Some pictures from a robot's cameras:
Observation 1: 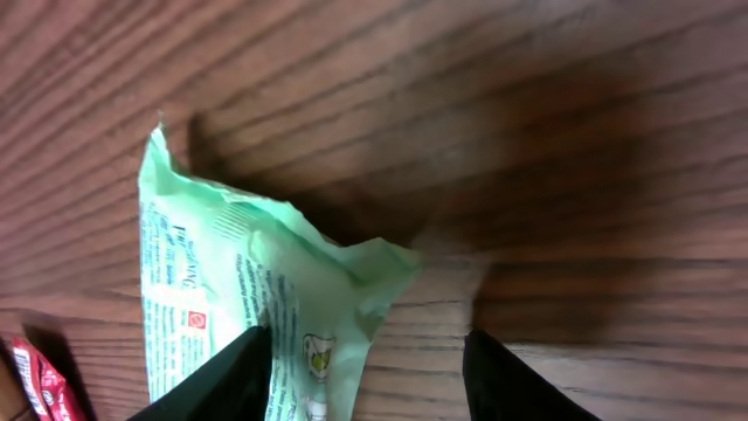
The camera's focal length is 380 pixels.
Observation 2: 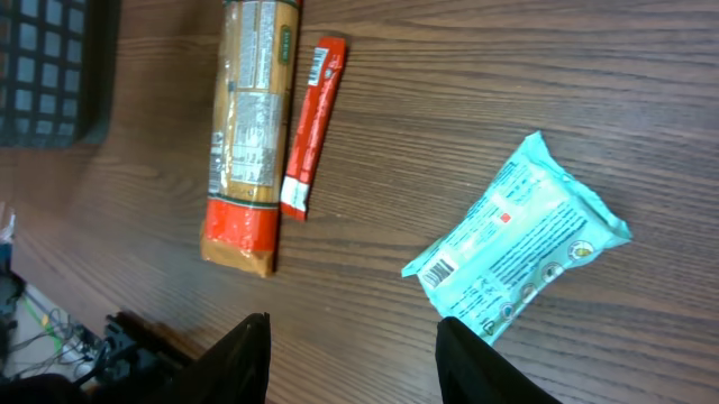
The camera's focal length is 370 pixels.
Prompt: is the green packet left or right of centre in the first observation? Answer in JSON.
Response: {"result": "left"}

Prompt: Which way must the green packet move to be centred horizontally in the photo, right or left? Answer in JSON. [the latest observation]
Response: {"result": "left"}

